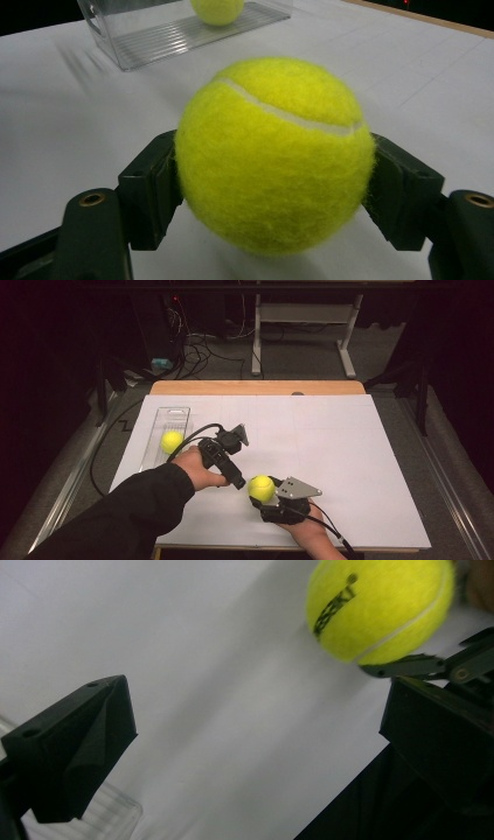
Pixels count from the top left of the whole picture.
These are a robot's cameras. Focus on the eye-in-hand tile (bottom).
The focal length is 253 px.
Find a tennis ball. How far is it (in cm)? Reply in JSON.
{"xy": [380, 608], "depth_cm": 10.9}
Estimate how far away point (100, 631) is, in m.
0.18
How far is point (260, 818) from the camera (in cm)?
22.0
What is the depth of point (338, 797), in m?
0.26
